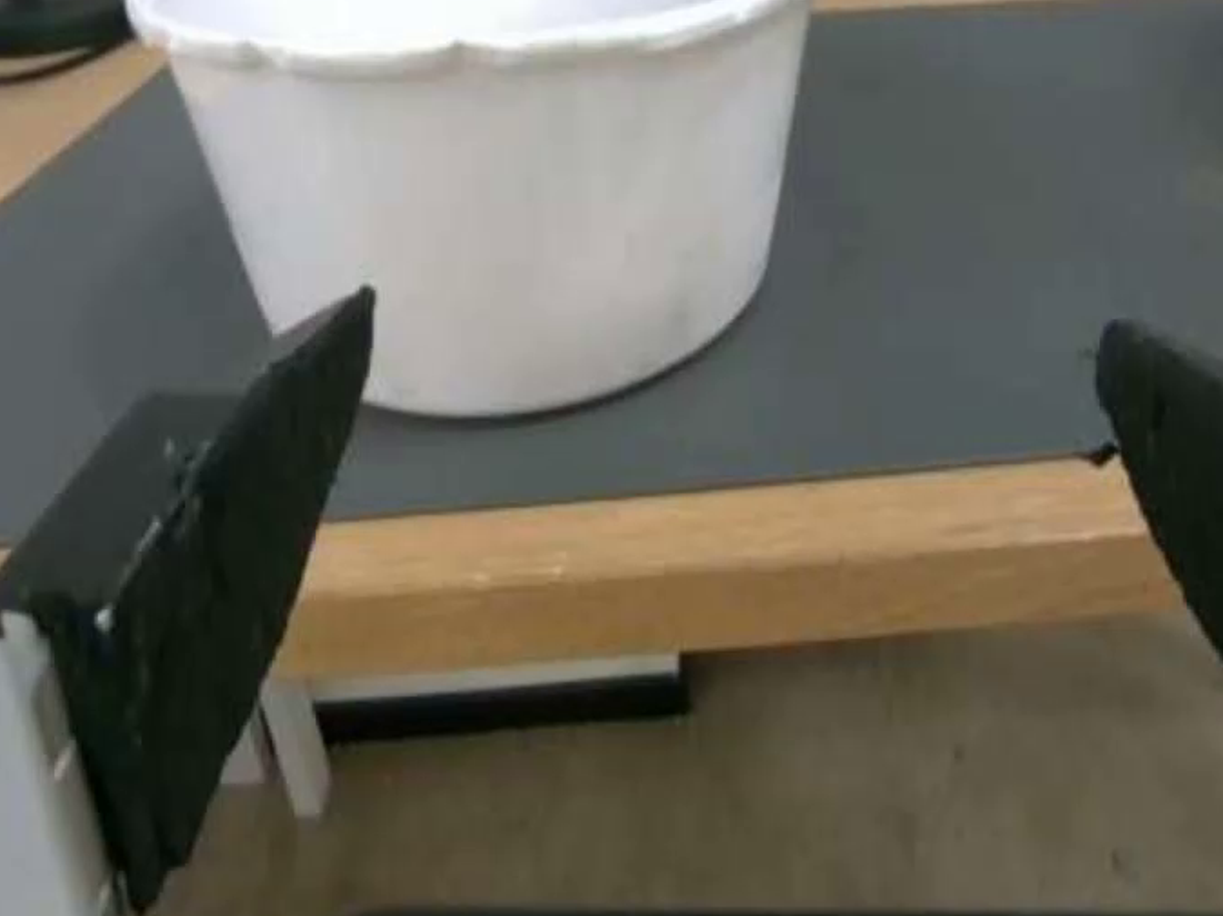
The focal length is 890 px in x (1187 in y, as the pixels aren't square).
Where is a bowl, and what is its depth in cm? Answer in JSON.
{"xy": [503, 135], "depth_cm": 22.0}
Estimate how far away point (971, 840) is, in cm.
101.8
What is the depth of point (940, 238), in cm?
34.3
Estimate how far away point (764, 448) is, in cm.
25.6
